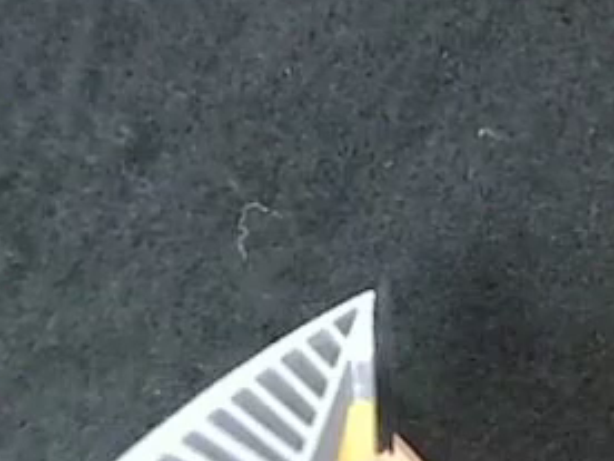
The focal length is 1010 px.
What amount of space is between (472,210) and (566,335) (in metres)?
0.02

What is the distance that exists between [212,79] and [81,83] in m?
0.02

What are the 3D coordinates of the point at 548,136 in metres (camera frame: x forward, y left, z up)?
(0.144, -0.035, 0.014)

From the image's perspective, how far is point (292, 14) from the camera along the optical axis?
0.14m

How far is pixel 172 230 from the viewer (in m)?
0.15

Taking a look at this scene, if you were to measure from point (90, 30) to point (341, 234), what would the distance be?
4.5 centimetres

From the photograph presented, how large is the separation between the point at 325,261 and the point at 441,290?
0.02 metres

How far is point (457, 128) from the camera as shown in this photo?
5.68 inches

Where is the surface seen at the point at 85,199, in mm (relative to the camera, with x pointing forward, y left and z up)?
(146, 31, 4)

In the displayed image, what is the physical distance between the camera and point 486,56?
0.14 metres

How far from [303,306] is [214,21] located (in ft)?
0.14

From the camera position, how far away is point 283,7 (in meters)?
0.14

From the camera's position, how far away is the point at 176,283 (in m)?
0.15

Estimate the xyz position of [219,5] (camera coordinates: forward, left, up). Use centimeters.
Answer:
(14.3, 1.2, 3.2)

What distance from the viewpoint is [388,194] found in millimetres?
145

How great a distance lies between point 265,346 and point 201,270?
1.4 cm

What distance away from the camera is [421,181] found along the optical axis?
0.14 m

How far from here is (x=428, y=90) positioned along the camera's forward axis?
0.14 m
